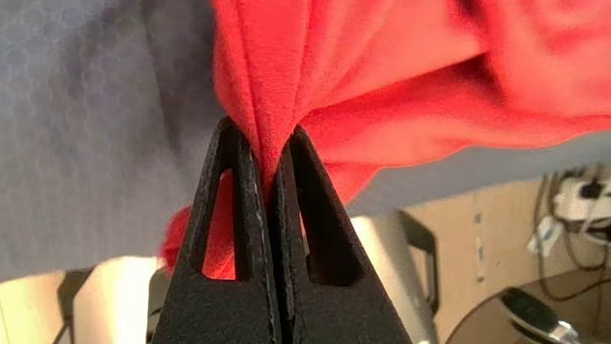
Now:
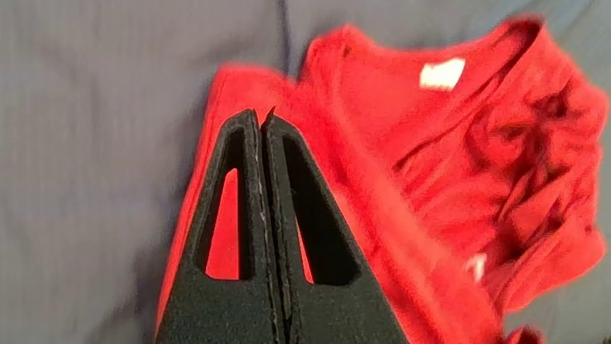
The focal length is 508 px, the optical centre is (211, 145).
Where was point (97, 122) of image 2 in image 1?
out of view
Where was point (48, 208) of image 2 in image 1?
out of view
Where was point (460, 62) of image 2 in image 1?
out of view
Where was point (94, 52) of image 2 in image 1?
out of view
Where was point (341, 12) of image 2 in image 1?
out of view
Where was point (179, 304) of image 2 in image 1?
on the gripper
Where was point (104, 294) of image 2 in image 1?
out of view
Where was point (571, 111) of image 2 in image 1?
out of view
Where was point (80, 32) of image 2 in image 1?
out of view
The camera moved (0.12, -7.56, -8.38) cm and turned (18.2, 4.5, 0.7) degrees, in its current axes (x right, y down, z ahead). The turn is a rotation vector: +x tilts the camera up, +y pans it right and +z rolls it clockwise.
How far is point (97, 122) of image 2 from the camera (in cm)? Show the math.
Same point in image 1: out of view, so can't triangulate
Depth ≈ 26.6 cm
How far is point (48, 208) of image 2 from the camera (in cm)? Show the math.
Same point in image 1: out of view, so can't triangulate
Depth ≈ 25.1 cm
